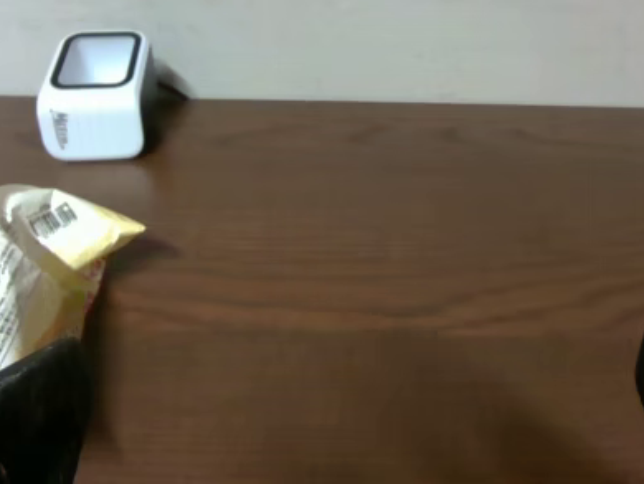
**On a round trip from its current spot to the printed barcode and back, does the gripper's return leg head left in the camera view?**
no

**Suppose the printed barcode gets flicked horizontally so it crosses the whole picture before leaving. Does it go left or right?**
right

